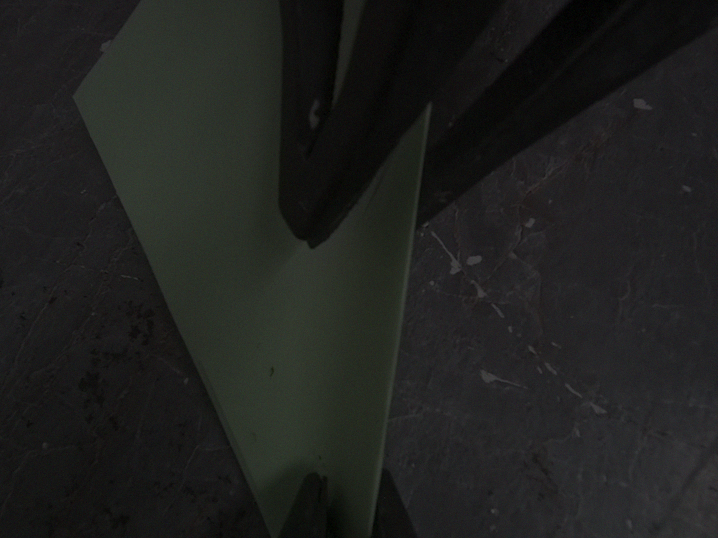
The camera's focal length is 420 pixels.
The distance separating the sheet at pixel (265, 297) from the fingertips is 0.056 metres.
